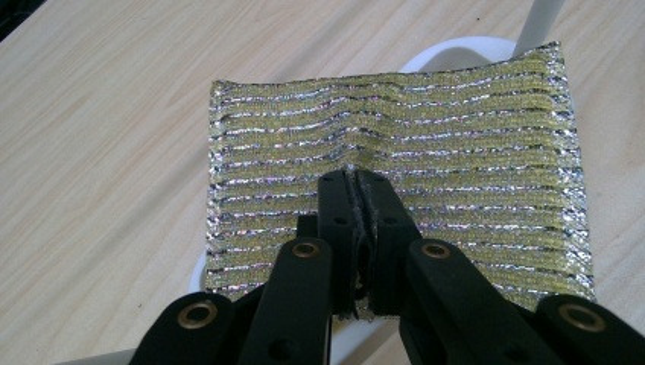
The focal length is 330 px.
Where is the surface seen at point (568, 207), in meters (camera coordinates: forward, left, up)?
(0.098, -0.073, -0.007)

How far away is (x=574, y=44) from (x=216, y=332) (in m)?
0.182

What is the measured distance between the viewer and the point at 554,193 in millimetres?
99

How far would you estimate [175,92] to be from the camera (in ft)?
0.638

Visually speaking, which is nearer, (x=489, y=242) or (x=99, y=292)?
(x=489, y=242)

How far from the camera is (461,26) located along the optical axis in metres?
0.164

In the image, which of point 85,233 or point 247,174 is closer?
point 247,174

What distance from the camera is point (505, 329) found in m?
0.050

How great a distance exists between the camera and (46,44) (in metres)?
0.238

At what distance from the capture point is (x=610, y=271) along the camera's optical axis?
4.68 inches

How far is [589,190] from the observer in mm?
128

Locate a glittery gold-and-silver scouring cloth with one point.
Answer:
[396, 143]

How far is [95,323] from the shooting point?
0.161m

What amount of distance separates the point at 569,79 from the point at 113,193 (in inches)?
9.19

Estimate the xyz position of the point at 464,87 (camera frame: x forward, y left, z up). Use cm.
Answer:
(12.0, -5.2, 3.5)

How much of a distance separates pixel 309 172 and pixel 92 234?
0.438ft

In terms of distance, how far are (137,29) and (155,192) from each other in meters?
0.121

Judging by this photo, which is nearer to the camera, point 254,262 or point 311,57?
point 254,262

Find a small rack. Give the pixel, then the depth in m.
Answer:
[464, 52], 0.124 m
